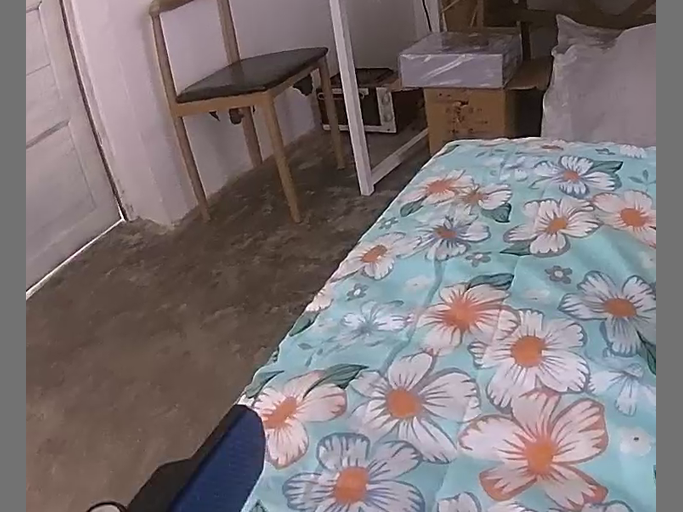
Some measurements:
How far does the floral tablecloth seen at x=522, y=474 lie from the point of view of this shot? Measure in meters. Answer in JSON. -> {"value_m": 0.21}
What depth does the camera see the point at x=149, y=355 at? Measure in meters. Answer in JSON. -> {"value_m": 1.14}
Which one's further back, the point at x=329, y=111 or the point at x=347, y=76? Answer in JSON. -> {"value": "point at x=329, y=111"}
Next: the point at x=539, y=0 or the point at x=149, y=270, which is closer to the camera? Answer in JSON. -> {"value": "point at x=149, y=270"}
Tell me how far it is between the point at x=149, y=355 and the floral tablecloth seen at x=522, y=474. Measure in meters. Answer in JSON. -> {"value_m": 1.08}
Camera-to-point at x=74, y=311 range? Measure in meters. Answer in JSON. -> {"value_m": 1.36}
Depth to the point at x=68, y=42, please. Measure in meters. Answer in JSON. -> {"value_m": 1.41}
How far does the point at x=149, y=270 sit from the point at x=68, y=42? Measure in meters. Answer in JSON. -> {"value_m": 0.78}
